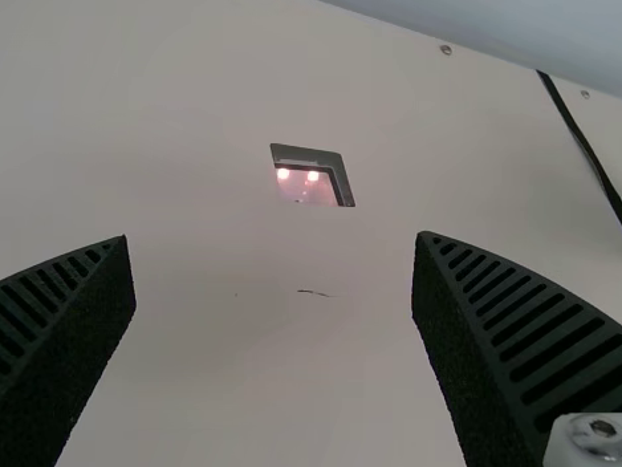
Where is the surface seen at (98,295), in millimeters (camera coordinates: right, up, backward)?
(-48, -14, -115)

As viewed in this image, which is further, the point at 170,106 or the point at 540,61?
the point at 540,61

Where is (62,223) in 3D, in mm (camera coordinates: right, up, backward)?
(-132, 5, -273)

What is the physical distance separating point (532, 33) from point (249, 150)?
0.49 metres

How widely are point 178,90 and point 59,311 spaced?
28.9cm

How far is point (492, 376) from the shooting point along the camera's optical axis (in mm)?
85

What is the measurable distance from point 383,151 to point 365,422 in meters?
0.23

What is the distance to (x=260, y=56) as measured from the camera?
16.66 inches

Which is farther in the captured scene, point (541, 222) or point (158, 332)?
point (541, 222)

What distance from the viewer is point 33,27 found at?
330mm

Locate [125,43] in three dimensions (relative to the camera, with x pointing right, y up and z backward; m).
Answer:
(-0.129, 0.133, -0.360)

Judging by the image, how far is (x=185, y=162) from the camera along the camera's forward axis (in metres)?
0.33

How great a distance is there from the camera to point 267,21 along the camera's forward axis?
0.45 m

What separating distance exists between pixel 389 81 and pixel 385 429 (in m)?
0.32

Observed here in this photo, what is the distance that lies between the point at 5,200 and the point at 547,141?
0.53 metres

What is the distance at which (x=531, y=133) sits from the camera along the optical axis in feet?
1.87

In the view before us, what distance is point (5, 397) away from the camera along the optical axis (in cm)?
7.8

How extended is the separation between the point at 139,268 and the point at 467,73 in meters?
0.44

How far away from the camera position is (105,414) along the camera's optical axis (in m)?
0.24

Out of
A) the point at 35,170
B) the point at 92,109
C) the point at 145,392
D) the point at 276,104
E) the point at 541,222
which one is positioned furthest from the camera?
the point at 541,222

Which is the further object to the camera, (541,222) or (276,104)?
(541,222)

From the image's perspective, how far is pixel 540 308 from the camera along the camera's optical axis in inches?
3.82

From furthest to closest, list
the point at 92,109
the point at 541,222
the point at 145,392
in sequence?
the point at 541,222, the point at 92,109, the point at 145,392
